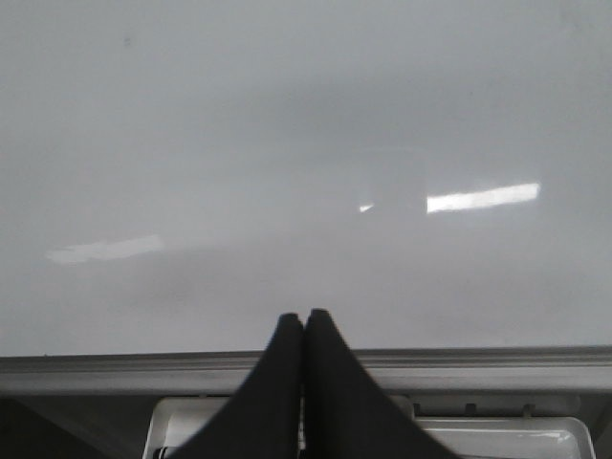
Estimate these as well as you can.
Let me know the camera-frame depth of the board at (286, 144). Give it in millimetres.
210
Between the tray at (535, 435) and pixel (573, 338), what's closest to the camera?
pixel (573, 338)
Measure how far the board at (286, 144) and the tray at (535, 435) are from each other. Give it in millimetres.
272
